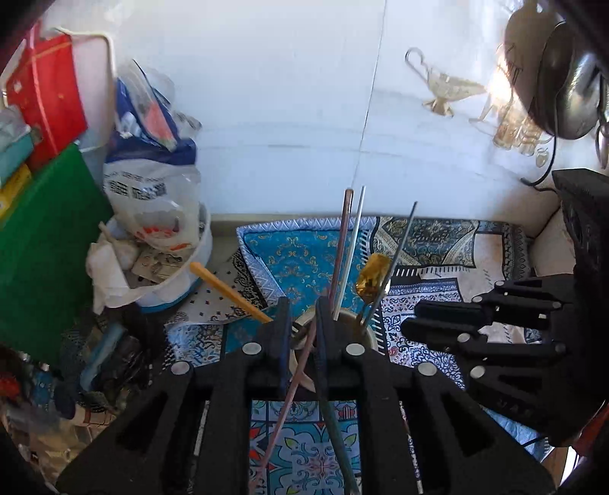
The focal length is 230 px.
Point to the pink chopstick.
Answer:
(293, 388)

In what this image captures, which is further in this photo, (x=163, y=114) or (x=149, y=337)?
(x=149, y=337)

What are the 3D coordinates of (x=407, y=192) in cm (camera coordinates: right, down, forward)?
(16.6, -8.7, 34.8)

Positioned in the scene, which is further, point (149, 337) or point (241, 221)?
point (241, 221)

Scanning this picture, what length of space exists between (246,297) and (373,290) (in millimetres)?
194

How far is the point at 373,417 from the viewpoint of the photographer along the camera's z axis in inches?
1.80

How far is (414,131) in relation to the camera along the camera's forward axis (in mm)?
266

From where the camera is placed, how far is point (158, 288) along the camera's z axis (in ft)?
0.745

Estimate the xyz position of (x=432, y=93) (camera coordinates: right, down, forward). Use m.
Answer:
(0.161, -0.192, 0.217)

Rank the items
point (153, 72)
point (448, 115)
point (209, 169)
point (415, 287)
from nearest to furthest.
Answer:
1. point (153, 72)
2. point (448, 115)
3. point (209, 169)
4. point (415, 287)

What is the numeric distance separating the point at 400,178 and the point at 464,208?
0.164m

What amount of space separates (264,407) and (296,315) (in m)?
0.139

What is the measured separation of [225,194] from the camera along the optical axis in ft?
1.153

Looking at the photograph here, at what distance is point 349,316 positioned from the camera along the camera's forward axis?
23.5 centimetres

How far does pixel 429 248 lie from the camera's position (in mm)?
413

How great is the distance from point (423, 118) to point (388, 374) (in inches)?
12.16

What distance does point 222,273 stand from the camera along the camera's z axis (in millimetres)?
348

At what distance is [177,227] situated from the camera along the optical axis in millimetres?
240
